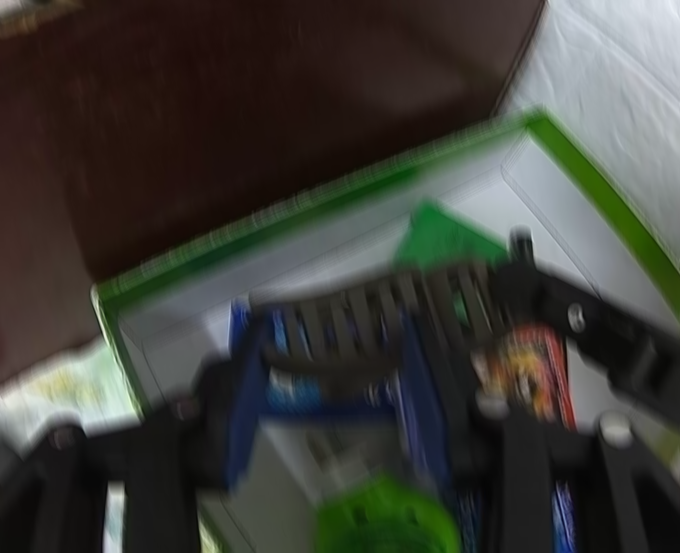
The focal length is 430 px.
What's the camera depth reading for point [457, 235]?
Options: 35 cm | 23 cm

23 cm

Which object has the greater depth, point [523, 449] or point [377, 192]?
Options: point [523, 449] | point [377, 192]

point [377, 192]

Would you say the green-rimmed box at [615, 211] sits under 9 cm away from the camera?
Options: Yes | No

No

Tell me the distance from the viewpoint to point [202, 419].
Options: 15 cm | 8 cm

8 cm

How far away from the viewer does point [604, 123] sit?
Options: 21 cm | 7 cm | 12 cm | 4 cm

21 cm

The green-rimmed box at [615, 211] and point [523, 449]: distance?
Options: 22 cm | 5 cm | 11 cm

22 cm

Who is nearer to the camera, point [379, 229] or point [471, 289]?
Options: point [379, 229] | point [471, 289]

point [471, 289]

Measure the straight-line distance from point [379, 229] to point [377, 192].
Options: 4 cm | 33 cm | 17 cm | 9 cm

4 cm

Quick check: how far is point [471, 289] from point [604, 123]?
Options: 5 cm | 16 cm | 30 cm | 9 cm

16 cm

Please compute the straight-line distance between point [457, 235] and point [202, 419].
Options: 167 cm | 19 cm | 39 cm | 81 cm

19 cm

